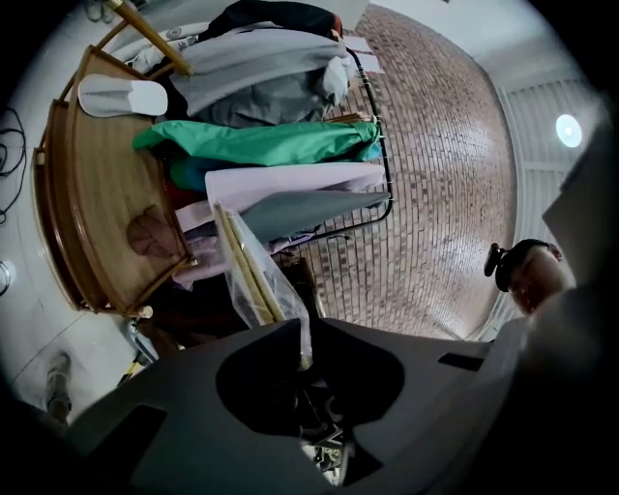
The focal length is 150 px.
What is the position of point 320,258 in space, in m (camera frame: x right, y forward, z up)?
(0.082, 0.907, -0.086)

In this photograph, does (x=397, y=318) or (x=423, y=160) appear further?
(x=397, y=318)

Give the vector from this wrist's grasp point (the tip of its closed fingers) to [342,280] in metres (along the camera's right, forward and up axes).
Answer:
(0.236, 0.863, -0.195)

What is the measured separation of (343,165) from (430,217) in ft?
3.496

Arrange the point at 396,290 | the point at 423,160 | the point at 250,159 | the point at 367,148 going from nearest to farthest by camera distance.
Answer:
the point at 250,159 → the point at 367,148 → the point at 423,160 → the point at 396,290

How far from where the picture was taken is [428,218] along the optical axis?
0.943 metres

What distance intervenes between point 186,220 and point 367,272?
105.8 cm

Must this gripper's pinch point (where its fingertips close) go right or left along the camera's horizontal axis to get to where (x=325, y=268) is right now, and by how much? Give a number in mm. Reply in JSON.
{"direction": "right", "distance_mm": 108}

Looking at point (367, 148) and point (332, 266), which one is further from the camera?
point (332, 266)

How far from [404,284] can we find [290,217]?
1.189 metres

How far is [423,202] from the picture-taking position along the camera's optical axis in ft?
2.957

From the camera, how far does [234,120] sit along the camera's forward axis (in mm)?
522

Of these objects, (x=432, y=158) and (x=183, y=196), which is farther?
(x=432, y=158)

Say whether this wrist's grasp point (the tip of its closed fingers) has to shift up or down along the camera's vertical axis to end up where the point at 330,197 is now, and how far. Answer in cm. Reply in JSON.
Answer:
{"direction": "up", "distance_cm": 17.4}

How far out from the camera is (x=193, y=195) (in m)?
0.433

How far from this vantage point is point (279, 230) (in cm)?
38.7

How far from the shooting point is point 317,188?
1.124 ft

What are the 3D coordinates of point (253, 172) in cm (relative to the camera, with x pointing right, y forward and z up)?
(-12.5, 30.7, 16.9)

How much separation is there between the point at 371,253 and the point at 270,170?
85.8 cm

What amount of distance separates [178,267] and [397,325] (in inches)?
67.70

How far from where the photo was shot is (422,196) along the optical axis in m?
0.888

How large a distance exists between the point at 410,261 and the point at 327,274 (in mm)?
697

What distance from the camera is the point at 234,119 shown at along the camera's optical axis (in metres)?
0.519

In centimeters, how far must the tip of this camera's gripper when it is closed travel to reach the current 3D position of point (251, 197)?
31.3

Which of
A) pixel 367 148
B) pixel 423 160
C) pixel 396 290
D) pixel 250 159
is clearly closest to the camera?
pixel 250 159

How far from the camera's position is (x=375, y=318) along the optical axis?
1.129m

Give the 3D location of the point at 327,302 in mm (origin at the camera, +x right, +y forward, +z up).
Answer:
(143, 1004, -414)
